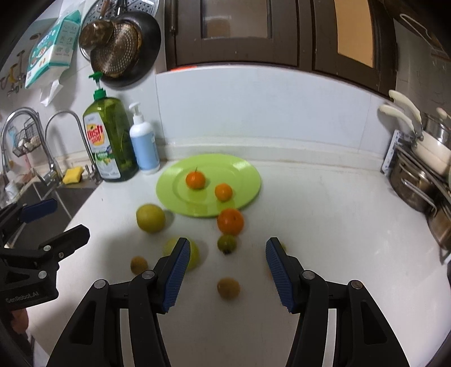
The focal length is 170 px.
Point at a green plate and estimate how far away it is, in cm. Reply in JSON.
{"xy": [220, 168], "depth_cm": 41.7}
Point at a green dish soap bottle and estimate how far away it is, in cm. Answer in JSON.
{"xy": [107, 126], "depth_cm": 30.2}
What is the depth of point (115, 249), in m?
0.243
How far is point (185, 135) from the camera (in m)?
0.443
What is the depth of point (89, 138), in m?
0.312
